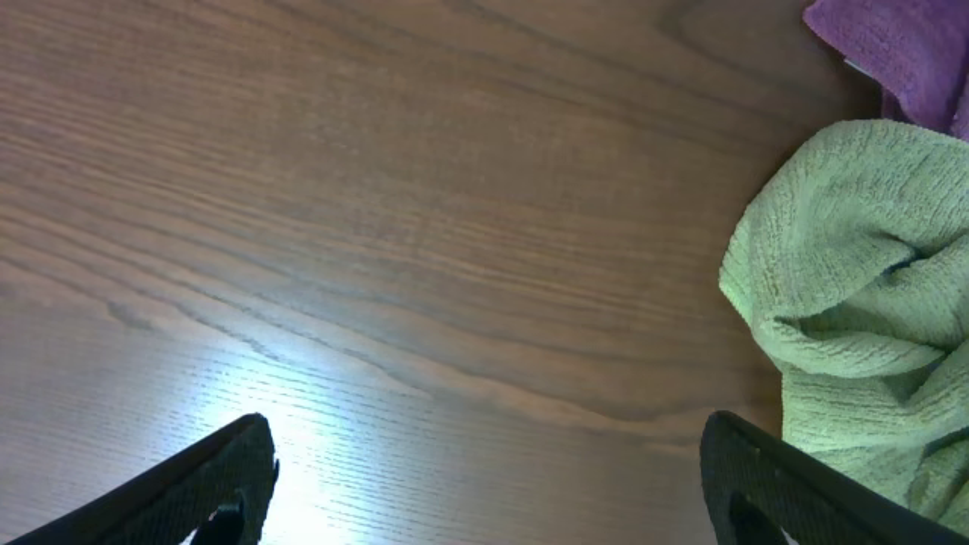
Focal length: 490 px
In the left-right direction, the cloth at column 900, row 38 is displaced from the claw by 234 millimeters to the right.
For the jaws to point directly at the cloth at column 900, row 38, the camera frame direction is up.
Compared with the jaws, the green towel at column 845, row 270 is off to the right.
